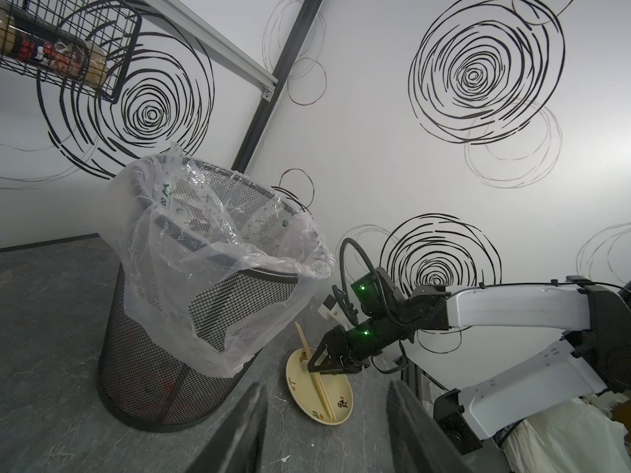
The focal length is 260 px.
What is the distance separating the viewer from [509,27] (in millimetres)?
584

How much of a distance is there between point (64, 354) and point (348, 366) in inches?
16.23

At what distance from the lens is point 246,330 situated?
27.0 cm

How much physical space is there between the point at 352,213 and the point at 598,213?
57.1 centimetres

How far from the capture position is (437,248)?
0.706 metres

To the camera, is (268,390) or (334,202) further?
(334,202)

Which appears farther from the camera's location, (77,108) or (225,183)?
(77,108)

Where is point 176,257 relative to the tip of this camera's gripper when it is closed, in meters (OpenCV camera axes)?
(-0.111, -0.036, 0.113)

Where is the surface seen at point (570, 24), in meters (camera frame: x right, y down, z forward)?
(0.546, -0.425, 0.550)

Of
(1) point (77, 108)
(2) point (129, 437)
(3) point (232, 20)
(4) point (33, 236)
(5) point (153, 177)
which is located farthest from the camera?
(3) point (232, 20)

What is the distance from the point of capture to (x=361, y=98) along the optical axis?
28.02 inches

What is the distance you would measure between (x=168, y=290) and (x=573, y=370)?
52.8 centimetres

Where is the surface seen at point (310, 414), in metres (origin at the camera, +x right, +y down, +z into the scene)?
(-0.008, 0.284, 0.448)

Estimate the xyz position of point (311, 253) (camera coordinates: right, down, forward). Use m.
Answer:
(-0.005, 0.021, 0.349)

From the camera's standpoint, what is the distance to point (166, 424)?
13.14 inches

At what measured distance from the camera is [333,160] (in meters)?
0.762

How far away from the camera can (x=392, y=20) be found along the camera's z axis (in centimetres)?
65.9

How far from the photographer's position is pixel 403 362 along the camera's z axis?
0.757 meters

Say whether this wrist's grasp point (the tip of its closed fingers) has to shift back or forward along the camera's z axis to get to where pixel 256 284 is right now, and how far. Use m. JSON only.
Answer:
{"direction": "forward", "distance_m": 0.149}

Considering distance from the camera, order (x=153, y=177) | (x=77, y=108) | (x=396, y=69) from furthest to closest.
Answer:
1. (x=396, y=69)
2. (x=77, y=108)
3. (x=153, y=177)

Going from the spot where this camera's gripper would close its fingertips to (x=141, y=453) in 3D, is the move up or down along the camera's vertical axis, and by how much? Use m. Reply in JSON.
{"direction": "down", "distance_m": 0.186}

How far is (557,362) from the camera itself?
1.216ft

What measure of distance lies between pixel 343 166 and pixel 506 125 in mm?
406

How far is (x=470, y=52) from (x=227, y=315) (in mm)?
750

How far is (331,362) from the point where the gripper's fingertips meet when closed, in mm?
430

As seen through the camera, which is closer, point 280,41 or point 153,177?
point 153,177

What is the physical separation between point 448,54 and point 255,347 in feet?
2.415
